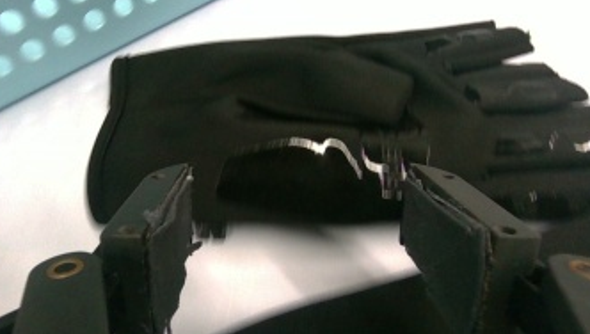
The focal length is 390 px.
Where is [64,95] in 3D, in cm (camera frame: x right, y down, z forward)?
(-11.1, -3.5, 17.7)

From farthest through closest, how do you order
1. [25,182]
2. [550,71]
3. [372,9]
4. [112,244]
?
[372,9], [550,71], [25,182], [112,244]

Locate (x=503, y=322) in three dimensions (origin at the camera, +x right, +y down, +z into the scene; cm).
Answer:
(3.6, 2.7, 7.0)

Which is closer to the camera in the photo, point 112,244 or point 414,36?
point 112,244

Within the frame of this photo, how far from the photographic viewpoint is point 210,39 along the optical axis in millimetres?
195

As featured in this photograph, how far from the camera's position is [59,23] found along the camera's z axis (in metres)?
0.165

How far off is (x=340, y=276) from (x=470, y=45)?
123 millimetres

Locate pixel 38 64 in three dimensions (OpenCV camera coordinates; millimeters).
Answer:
(-120, -48, 170)

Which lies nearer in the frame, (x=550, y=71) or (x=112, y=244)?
(x=112, y=244)

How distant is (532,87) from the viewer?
0.170m

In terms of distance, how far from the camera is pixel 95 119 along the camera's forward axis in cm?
17.1

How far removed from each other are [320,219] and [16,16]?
5.91 inches

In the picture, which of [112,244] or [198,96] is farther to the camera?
[198,96]

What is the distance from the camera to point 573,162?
0.142 metres

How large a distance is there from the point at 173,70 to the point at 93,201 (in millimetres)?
71

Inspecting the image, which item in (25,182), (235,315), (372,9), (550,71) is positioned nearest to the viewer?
(235,315)

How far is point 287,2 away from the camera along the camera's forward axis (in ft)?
0.687

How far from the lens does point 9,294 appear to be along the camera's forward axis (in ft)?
0.436

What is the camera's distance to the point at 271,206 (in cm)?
14.2

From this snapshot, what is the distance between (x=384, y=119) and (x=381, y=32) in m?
0.060

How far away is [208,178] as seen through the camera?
0.147 metres
